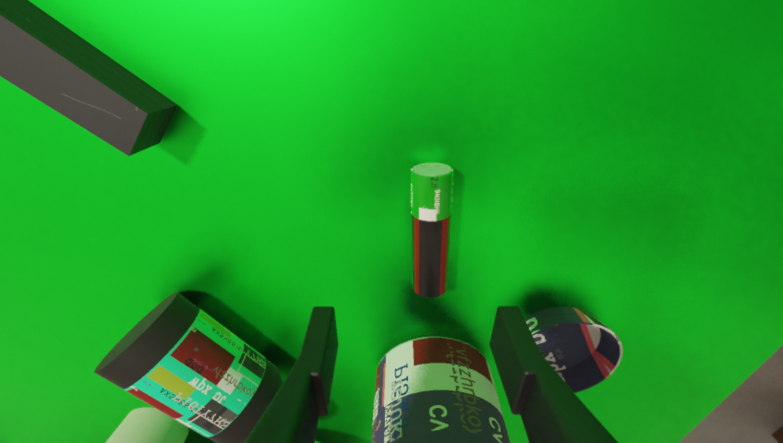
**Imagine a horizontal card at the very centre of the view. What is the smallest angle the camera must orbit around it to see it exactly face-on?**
29 degrees

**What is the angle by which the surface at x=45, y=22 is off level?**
90 degrees

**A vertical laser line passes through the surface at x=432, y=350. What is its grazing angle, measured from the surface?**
0 degrees

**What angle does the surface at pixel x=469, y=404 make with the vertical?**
0 degrees

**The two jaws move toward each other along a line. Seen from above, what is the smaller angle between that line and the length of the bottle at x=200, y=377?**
53 degrees

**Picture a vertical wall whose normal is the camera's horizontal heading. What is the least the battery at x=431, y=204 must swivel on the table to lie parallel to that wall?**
88 degrees

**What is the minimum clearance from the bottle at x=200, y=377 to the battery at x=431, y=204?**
10 cm

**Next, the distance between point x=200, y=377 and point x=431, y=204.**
14 cm

